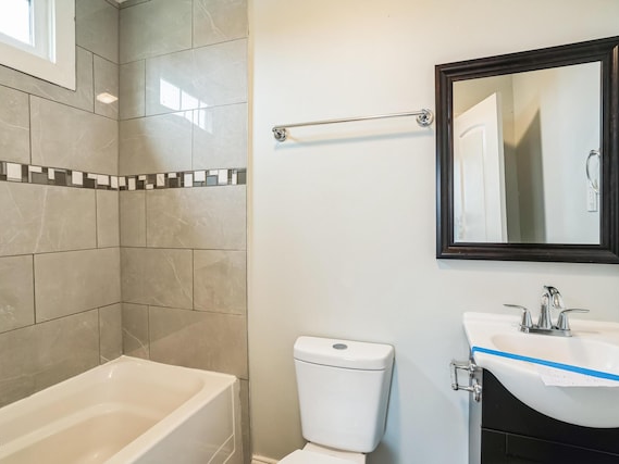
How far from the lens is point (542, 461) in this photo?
95cm

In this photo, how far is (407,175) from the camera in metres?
1.35

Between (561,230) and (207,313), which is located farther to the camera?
(207,313)

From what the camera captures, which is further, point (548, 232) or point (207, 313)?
point (207, 313)

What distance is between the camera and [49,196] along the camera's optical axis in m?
1.51

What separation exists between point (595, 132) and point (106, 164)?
2282 millimetres

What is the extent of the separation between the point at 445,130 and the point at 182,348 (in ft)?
5.58

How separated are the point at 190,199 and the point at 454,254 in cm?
132

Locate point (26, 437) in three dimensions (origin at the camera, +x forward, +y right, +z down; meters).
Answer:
(1.36, -1.22, 0.89)

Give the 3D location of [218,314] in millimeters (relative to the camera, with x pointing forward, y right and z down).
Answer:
(1655, -480, 434)

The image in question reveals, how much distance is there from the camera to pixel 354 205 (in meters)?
1.42

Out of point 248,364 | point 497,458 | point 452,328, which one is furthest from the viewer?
point 248,364

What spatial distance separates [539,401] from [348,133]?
117 cm

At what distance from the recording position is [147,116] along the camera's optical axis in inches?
69.8

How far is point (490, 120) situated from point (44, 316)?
7.10 ft

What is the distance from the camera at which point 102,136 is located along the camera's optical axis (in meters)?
1.77

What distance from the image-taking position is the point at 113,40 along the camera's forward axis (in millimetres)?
1815

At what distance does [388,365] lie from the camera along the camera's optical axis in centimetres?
130

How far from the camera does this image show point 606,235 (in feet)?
3.60

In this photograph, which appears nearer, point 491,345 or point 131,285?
point 491,345

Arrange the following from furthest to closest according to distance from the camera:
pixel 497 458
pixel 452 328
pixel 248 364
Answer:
pixel 248 364 → pixel 452 328 → pixel 497 458

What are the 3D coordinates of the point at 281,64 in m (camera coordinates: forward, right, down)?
(1.53, -0.14, -0.82)

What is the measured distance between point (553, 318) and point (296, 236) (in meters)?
1.08
